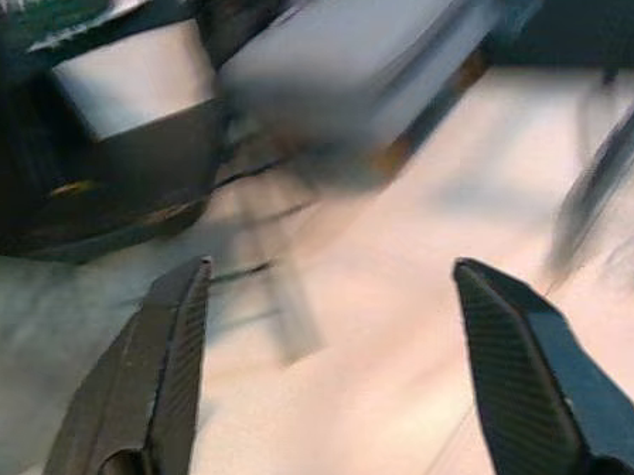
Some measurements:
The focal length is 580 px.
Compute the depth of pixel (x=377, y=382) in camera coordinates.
around 33.3 inches
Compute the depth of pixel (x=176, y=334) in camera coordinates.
around 3.4 inches
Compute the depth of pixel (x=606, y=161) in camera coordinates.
around 33.0 inches
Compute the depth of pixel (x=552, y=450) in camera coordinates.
around 3.1 inches
